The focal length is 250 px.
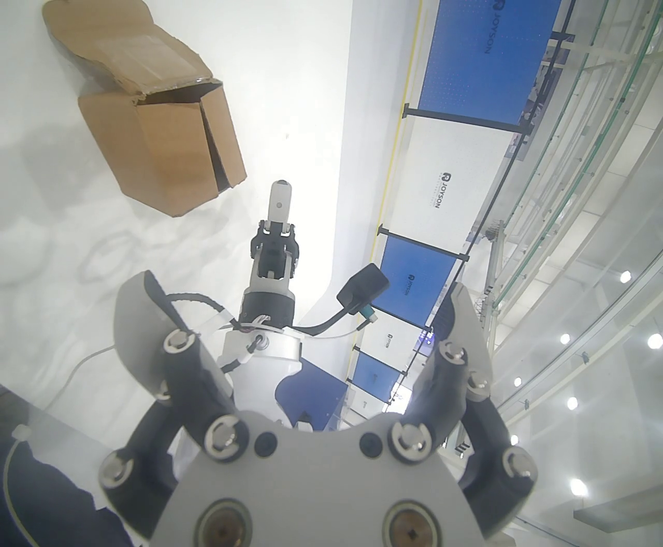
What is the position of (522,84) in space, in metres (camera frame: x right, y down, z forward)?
(1.772, -1.683, 2.036)

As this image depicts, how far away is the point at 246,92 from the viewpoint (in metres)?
0.29

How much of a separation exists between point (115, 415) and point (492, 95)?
3237 millimetres

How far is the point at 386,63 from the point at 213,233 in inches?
95.85

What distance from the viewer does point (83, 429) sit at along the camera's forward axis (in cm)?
26.6

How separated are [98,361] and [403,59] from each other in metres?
3.01

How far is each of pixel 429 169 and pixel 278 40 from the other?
118.51 inches

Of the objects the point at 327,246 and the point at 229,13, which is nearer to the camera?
the point at 229,13

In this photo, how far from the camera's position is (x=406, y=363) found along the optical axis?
4.81 metres

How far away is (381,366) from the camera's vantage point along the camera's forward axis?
17.305 feet

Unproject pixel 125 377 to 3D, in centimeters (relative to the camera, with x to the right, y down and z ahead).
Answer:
(-24.4, 12.9, 29.5)

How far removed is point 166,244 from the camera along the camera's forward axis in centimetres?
28.0

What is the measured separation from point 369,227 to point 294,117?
2.98m

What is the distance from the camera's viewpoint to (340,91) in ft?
1.49

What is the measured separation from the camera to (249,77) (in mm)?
287

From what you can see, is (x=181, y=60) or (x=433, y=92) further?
(x=433, y=92)

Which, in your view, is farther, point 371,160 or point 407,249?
point 407,249

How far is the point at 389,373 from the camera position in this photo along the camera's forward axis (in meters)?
5.24

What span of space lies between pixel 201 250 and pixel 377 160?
2701mm

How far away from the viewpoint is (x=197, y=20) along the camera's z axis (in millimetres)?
214

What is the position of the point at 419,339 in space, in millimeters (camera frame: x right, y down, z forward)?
(1690, 1140, 4326)

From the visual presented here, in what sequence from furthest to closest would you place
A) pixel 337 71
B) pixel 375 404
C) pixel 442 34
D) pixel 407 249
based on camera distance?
pixel 375 404 > pixel 407 249 > pixel 442 34 > pixel 337 71

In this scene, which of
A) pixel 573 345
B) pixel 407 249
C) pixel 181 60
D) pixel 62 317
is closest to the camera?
pixel 181 60
